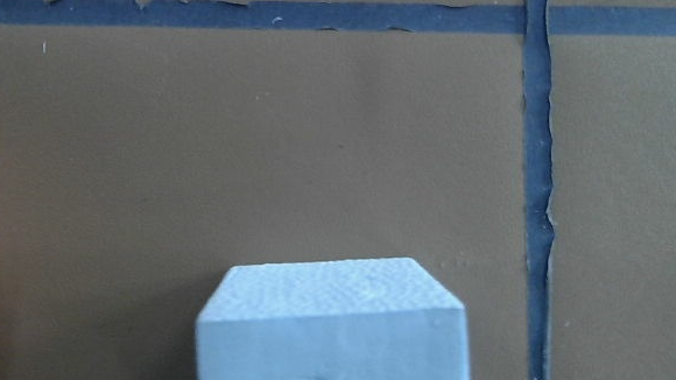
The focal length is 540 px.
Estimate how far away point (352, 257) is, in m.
0.179
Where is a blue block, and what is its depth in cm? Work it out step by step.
Location: (361, 330)
Endpoints: (196, 329), (466, 329)
Span in pixels = 466 - 196 = 270 px
True span ≈ 5.8 cm
Distance from the camera = focal length * true span / span in pixels = 540 * 5.8 / 270 = 11.6 cm
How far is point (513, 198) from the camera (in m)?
0.181
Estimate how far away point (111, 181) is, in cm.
18.1
